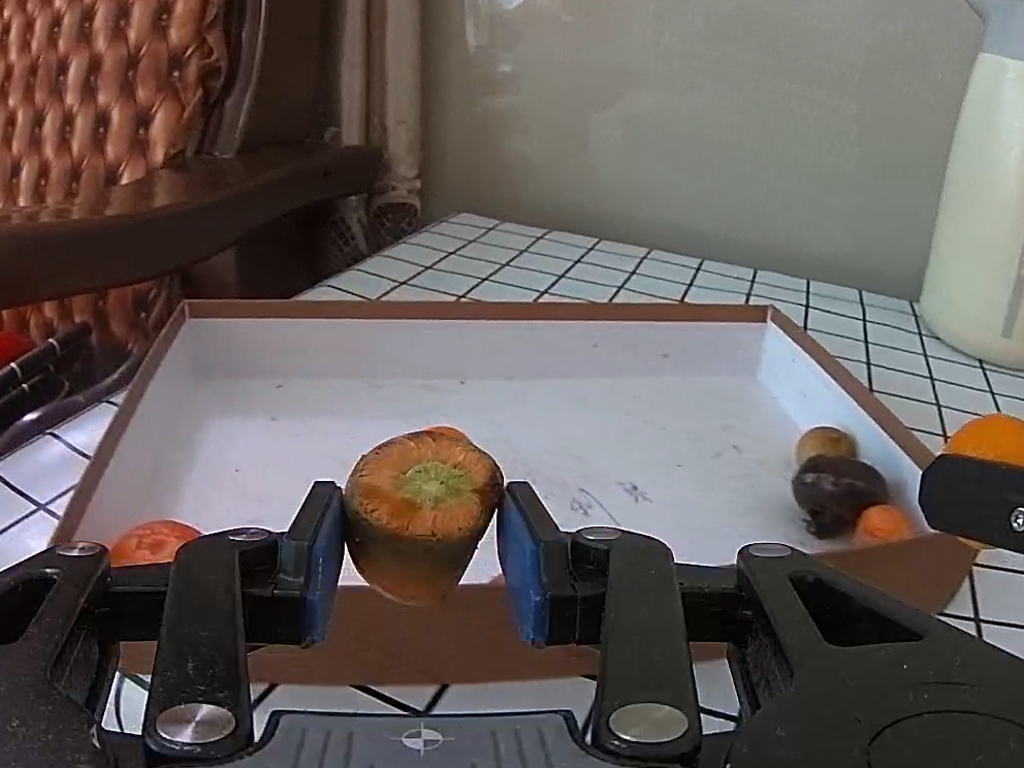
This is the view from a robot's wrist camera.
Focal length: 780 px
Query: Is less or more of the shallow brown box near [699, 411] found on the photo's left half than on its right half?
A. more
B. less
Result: B
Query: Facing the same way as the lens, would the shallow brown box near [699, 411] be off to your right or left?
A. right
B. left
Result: A
